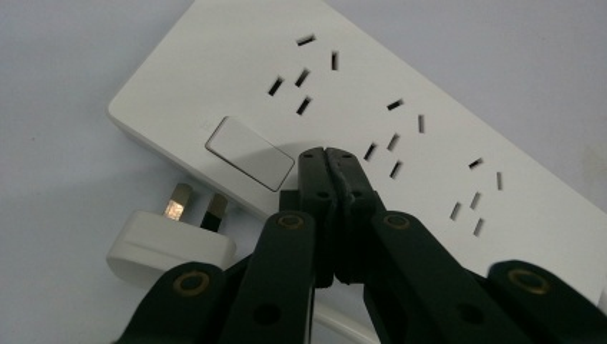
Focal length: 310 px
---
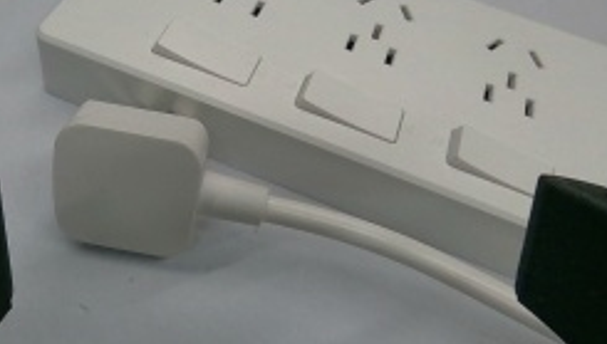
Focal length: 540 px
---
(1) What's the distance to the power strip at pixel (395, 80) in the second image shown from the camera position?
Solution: 16.7 centimetres
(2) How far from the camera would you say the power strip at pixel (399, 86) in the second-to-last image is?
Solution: 12.9 centimetres
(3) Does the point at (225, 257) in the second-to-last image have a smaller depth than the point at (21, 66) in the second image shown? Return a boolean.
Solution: True
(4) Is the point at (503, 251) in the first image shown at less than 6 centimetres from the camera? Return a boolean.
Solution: False
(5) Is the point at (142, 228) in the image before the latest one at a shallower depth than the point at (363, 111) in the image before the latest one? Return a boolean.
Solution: True
